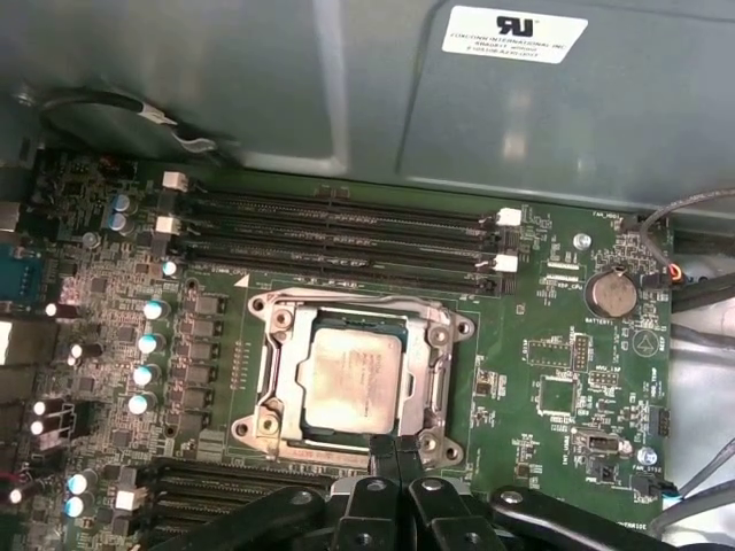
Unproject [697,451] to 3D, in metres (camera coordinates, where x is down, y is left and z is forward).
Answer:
(0.082, -0.160, 0.217)

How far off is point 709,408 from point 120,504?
0.887 ft

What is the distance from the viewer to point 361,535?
88 mm

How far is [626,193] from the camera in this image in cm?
19.8

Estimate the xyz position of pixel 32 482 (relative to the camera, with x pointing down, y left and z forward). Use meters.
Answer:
(0.087, 0.143, 0.194)

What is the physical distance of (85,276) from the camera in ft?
0.685

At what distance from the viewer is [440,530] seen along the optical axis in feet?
0.295

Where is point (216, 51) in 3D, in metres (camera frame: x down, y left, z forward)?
(-0.067, 0.043, 0.132)

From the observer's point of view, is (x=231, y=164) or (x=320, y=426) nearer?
(x=320, y=426)

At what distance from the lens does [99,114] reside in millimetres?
172

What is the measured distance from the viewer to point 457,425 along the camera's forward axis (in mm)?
203

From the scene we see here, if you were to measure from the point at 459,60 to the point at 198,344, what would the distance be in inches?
6.04

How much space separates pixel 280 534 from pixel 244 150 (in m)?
0.164

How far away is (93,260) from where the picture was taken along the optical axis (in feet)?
0.688

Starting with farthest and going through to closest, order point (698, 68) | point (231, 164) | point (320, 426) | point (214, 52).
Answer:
point (231, 164) → point (320, 426) → point (214, 52) → point (698, 68)

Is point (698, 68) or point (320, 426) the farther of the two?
point (320, 426)

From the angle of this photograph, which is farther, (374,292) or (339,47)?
(374,292)

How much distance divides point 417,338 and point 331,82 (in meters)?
0.111

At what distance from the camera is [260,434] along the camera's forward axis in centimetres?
19.6

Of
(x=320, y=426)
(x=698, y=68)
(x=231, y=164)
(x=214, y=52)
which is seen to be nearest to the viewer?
(x=698, y=68)

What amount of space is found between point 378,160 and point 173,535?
183 millimetres

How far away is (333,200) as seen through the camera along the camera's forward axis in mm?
211

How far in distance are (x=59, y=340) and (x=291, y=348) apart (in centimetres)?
10.7
